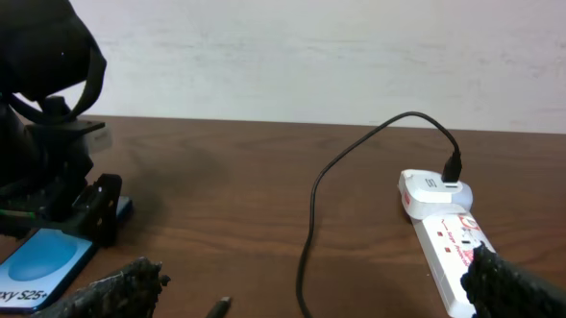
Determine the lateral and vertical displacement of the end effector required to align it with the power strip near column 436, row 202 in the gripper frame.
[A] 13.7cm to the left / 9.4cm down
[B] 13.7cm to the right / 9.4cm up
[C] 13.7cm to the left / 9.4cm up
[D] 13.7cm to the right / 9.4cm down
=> D
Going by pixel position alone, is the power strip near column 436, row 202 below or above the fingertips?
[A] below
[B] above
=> B
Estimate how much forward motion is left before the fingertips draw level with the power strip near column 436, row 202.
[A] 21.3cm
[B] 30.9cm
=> A
